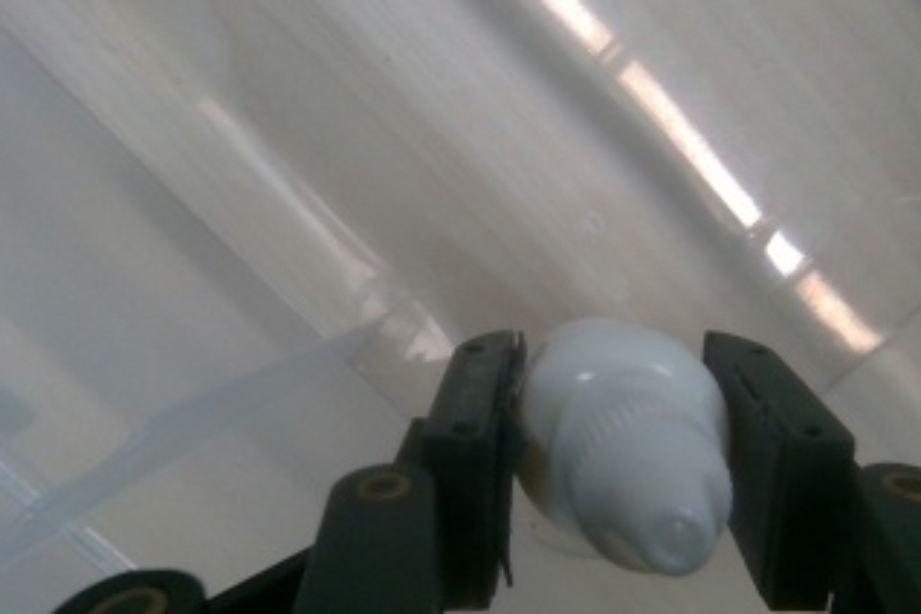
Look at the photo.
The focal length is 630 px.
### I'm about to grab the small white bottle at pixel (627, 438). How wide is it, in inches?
1.0

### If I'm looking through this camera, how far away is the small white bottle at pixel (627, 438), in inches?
2.9

